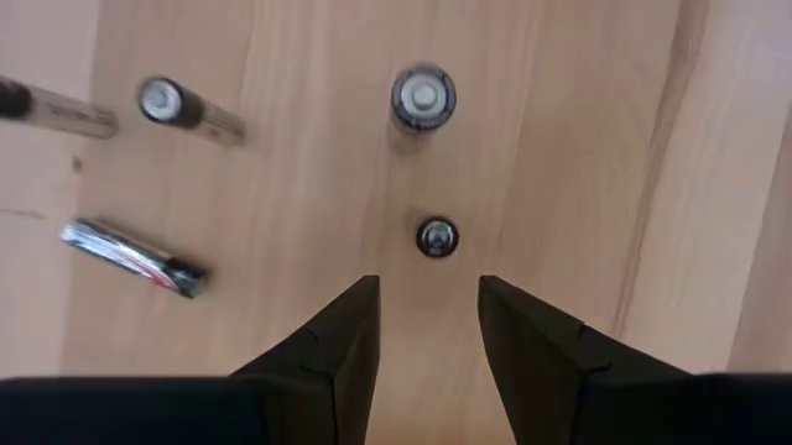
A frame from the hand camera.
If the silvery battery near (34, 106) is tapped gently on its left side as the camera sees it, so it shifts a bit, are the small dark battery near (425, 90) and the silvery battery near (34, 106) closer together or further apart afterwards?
Closer together.
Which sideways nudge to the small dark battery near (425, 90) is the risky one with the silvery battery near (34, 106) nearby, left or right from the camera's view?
Left.
